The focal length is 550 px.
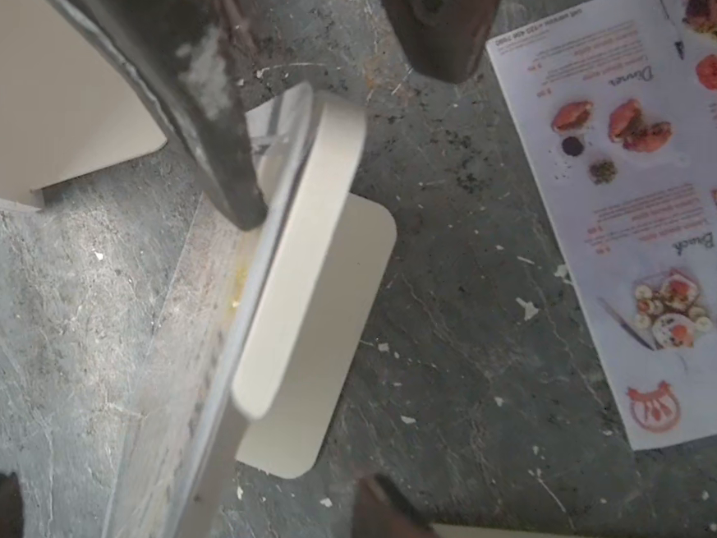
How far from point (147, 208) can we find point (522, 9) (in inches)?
8.76

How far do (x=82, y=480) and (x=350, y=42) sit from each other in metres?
0.29

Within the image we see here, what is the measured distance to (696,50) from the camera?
30.7cm

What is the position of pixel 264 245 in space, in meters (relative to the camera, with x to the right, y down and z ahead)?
(-0.016, -0.004, 0.095)

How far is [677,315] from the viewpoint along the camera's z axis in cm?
31.9

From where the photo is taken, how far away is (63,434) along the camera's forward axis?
1.048ft

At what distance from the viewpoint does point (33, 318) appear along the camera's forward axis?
12.24 inches

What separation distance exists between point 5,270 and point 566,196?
12.55 inches

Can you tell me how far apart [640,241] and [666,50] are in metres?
0.09

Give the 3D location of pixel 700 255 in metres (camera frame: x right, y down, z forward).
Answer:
(0.151, -0.010, 0.317)

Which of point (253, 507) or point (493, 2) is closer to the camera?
point (493, 2)

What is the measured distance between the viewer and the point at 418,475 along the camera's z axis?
0.33 metres

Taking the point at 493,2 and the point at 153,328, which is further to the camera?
the point at 153,328

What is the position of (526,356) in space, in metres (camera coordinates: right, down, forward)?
(0.077, 0.038, 0.320)

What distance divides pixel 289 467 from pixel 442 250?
5.40 inches

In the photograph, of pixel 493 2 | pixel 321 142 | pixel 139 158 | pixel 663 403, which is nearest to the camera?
pixel 321 142

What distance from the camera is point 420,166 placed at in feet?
1.01

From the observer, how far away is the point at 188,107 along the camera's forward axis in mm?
79

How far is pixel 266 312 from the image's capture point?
91 mm

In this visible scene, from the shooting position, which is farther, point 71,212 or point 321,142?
point 71,212

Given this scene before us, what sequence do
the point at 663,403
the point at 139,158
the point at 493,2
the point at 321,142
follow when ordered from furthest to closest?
the point at 663,403 → the point at 139,158 → the point at 493,2 → the point at 321,142

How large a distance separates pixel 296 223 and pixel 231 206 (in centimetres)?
1.7

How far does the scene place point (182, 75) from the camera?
74 mm
